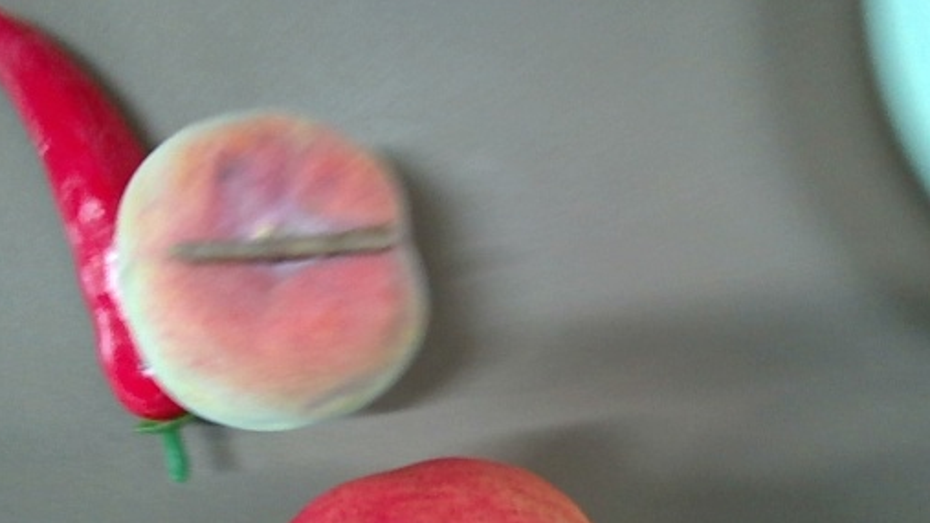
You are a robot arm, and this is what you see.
**Question:** If the arm reached for the image centre instead of the chili pepper located at x=90, y=151, which way would it need to shift to reach the chili pepper located at x=90, y=151, right or left?
**Answer:** left

**Question:** To make the peach located at x=268, y=276 bump the chili pepper located at x=90, y=151 by a sideways shove, should the shove go rightward or leftward, as the camera sees it?
**Answer:** leftward

